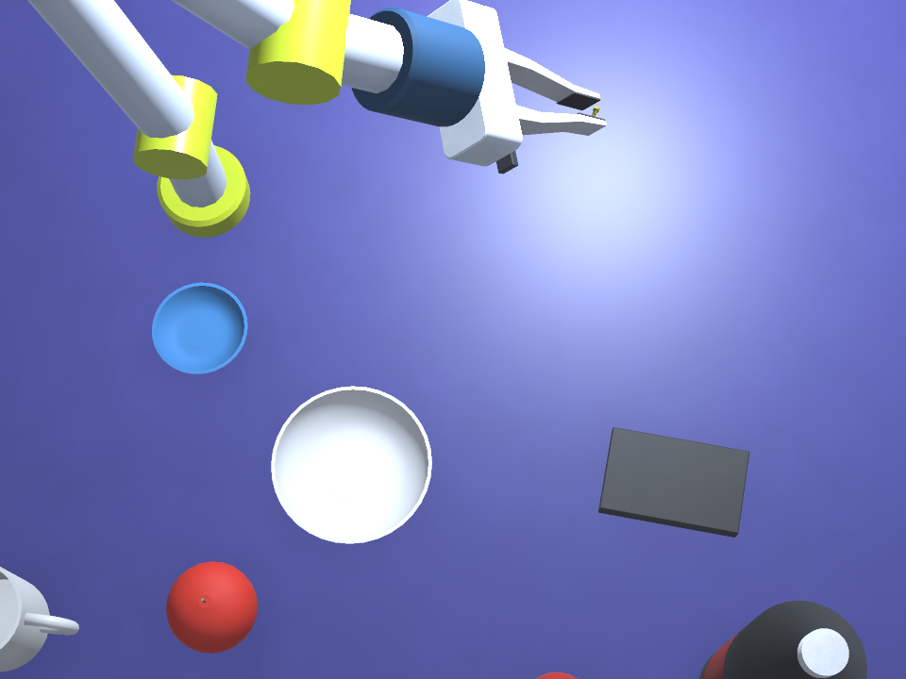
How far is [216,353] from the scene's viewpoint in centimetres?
140.1

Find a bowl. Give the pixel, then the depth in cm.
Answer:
(199, 328), 140.8 cm

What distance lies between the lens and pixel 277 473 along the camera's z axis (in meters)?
1.337

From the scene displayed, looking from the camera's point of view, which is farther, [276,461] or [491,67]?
[276,461]

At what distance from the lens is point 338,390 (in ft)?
4.429

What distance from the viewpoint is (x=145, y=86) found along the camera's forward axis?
3.939 ft

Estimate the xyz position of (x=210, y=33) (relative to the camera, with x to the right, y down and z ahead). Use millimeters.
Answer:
(-230, -291, 1502)

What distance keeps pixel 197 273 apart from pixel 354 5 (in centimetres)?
30.3

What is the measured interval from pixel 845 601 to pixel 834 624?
27.2cm

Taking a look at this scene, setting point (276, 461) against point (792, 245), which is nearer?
point (276, 461)

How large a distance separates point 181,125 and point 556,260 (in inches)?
14.25

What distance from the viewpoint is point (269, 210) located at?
1.445m

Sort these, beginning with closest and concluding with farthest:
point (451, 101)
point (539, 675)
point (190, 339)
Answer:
point (451, 101) → point (539, 675) → point (190, 339)

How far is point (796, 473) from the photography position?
4.458 feet

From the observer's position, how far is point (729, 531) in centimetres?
132.5

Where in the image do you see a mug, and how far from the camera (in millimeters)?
(26,623), 1266 millimeters

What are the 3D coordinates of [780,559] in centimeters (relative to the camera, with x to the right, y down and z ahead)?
(27.8, 18.7, 133.7)

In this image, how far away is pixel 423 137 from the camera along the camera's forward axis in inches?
57.62

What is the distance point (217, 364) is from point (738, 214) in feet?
1.599
